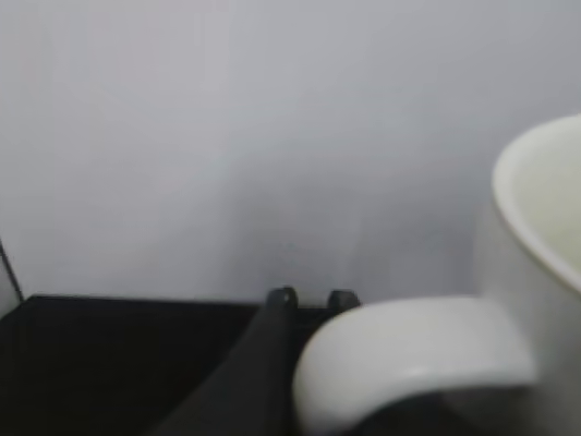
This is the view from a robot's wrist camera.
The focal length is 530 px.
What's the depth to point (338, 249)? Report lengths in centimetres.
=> The depth is 29.5 cm.
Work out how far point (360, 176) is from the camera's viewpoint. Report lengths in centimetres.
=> Estimated at 26.4 cm.
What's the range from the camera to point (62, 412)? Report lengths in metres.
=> It's about 0.278 m away.
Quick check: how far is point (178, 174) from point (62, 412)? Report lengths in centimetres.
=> Around 13.1 cm, point to point.
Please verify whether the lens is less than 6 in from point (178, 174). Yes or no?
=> no
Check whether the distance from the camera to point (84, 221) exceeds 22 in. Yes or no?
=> no
